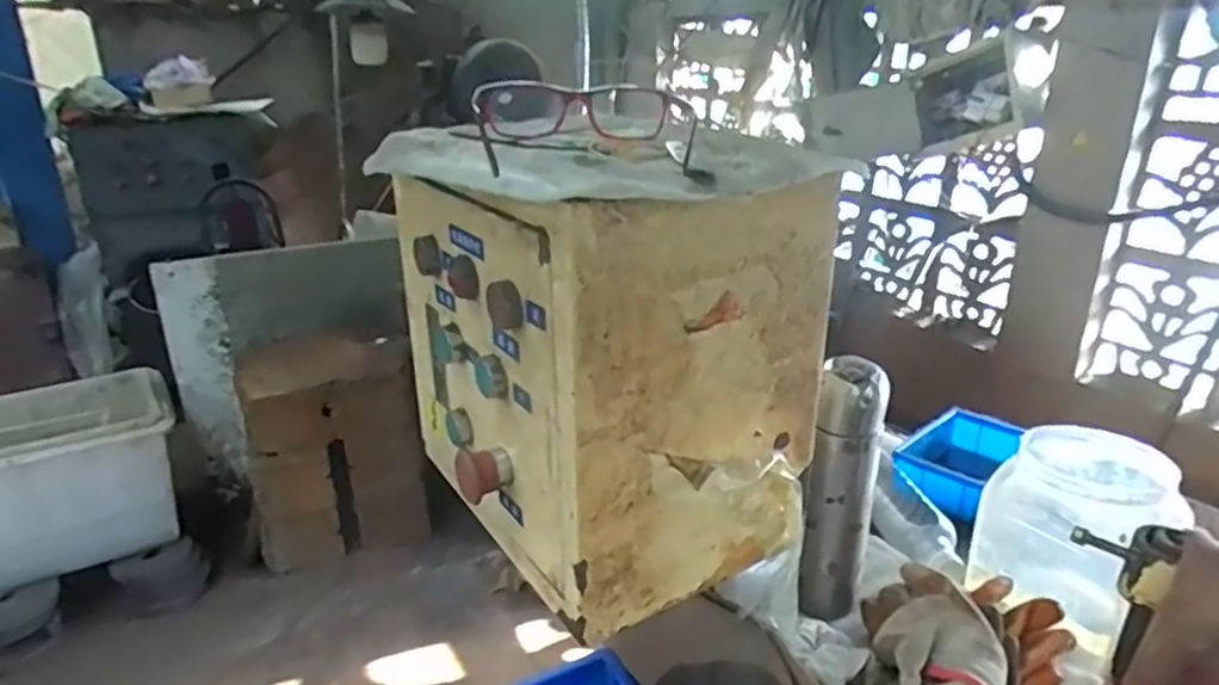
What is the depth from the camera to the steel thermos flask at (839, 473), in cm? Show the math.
Edges: (858, 355), (818, 618)
Physical size parallel to the image plane ≈ 23.1 cm
Apparent size = sqrt((858 - 818)^2 + (618 - 355)^2) = 266 px
Focal length ≈ 750 px
Depth = focal length * physical size / apparent size = 750 * 23.1 / 266 = 65.1 cm
